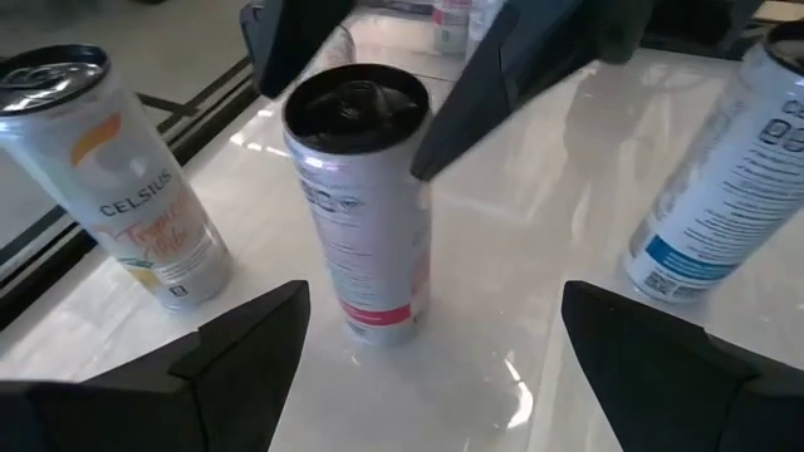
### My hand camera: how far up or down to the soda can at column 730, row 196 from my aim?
Estimate: 0.004 metres up.

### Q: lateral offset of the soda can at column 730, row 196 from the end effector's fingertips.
Maybe 0.147 metres to the right.

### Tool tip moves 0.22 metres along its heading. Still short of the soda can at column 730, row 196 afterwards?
no

